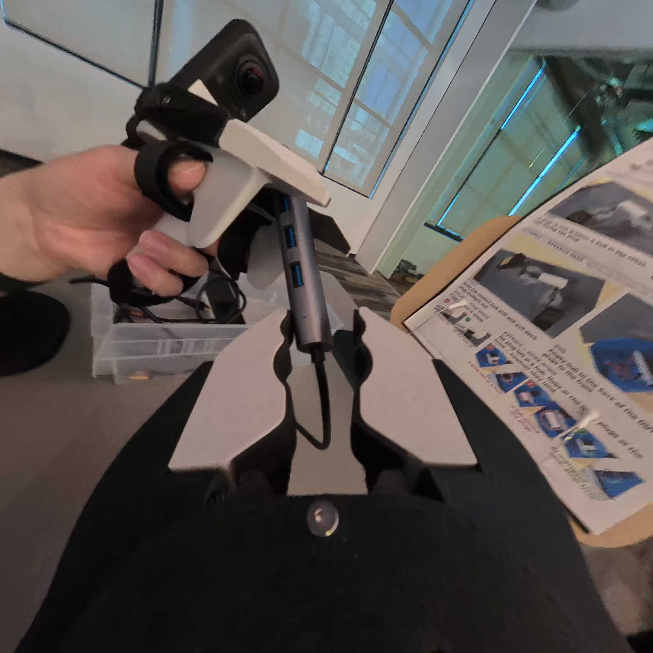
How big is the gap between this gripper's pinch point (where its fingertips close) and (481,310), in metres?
0.298

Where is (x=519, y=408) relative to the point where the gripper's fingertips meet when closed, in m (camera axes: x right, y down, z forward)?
(0.213, 0.097, 0.155)

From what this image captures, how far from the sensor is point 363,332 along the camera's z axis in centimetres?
11.1

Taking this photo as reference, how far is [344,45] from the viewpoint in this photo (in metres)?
2.322

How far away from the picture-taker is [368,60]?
2.455 metres

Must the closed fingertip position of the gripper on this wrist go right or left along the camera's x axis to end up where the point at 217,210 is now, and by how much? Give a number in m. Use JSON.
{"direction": "left", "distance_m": 0.049}

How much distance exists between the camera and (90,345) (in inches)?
12.84

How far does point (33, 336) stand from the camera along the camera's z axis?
28.9 centimetres

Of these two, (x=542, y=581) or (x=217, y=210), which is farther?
(x=217, y=210)

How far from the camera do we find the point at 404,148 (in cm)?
304.7

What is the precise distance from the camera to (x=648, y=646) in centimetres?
55.1

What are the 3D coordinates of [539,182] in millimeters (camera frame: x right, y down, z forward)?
(3497, -2360, 4490)

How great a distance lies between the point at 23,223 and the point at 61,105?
269.1cm

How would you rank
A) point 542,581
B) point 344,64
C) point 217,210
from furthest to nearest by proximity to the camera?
point 344,64
point 217,210
point 542,581

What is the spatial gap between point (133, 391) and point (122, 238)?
20.1cm

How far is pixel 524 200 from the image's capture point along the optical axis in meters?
4.660

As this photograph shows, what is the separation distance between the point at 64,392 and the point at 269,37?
9.596ft

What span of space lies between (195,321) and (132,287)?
269 millimetres

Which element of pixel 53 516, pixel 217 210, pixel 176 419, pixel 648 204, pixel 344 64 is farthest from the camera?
pixel 344 64

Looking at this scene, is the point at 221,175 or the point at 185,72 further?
the point at 185,72

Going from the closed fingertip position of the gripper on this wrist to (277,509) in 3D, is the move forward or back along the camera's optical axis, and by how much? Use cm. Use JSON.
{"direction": "back", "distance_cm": 9.4}

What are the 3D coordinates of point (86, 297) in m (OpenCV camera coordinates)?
(-0.329, -0.040, 0.376)

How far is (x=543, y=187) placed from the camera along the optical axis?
15.159 ft

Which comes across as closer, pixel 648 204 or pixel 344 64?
pixel 648 204

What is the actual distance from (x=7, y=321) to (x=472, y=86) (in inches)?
144.70

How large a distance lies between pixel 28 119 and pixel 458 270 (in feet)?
9.392

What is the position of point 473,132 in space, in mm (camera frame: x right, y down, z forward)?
(1560, -2054, 2906)
